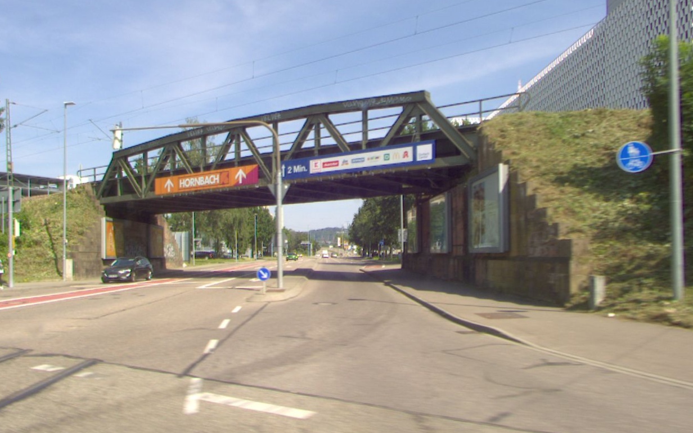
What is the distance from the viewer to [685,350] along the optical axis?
28.1ft

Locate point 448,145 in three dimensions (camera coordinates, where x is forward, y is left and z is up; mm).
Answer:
(26124, -4673, 3140)

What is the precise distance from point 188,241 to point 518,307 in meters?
55.8

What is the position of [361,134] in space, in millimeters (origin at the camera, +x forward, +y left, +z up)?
(27729, -699, 3896)

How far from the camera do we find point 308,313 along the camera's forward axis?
557 inches

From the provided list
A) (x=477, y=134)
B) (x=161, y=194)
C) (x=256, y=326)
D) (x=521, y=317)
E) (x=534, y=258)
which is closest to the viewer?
(x=256, y=326)

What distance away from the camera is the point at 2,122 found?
40.6 m

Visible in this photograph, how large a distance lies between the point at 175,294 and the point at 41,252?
60.7 ft

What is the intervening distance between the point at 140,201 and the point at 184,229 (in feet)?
123

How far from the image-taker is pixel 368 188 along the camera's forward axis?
1305 inches

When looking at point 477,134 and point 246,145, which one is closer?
point 477,134

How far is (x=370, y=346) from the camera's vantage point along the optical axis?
9112 millimetres

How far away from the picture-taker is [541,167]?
17722 millimetres

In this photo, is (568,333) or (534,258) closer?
(568,333)

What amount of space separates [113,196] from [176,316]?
95.1ft

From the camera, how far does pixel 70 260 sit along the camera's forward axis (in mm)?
32731

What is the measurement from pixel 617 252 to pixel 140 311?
12.2 metres

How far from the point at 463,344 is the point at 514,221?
9462 mm

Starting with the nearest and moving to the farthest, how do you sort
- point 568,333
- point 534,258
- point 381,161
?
point 568,333 → point 534,258 → point 381,161

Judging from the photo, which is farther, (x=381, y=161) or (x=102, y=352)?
(x=381, y=161)

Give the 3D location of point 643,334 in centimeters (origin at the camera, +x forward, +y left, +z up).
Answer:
(984, -513, -197)

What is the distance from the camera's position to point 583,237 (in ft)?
47.1

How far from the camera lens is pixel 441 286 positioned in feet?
77.1
